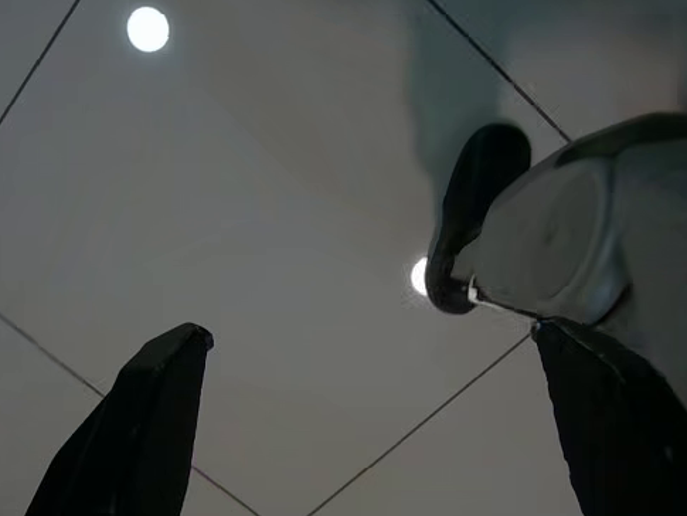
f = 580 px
1. From this vantage point, how far off is the point at x=436, y=279?
59.3 centimeters
2. In this photo, does the point at x=359, y=143 lie less than 90 centimeters from the point the shot was taken from?
yes
3. Distance from camera: which is greater, the point at x=210, y=506 or the point at x=383, y=163?
the point at x=210, y=506
